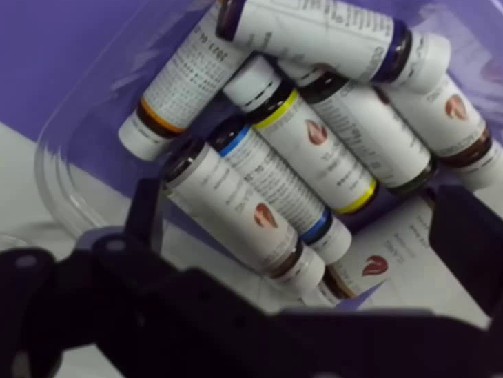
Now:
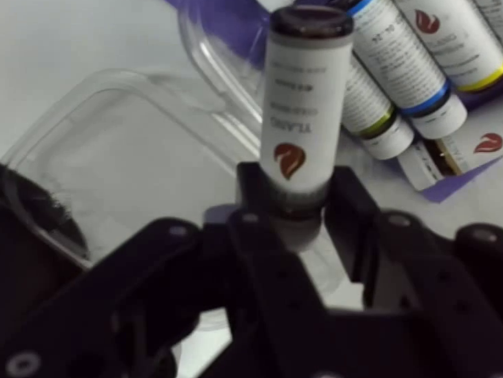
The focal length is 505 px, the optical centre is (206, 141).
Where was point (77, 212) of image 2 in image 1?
out of view
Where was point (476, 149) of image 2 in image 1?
[364, 272]
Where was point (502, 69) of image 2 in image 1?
[370, 191]
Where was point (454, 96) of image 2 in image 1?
[336, 222]
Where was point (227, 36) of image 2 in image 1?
[113, 174]
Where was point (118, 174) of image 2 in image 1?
hidden
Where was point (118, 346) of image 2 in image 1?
on the gripper
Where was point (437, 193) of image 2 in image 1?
hidden
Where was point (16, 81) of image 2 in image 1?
out of view
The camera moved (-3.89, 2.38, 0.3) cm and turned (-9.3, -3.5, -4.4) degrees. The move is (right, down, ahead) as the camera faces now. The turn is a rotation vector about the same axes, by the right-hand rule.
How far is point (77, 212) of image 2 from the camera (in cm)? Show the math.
Same point in image 1: out of view, so can't triangulate
Depth: about 31.1 cm
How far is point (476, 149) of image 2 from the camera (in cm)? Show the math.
Same point in image 1: (364, 272)
Lens distortion: small
Without the rotation = (364, 272) rotated by (9.3, 3.5, 4.4) degrees = (386, 202)
Shift in x = 386 - 476 = -90 px
Pixels from centre = 386 - 206 = 180 px
Depth = (focal length * move right - pixels from centre * move ahead) / shift = (505 * (-3.89) - 180 * 0.3) / (-90) = (-1964.45 - 54) / (-90) = -2018.45 / (-90) = 22.4 cm
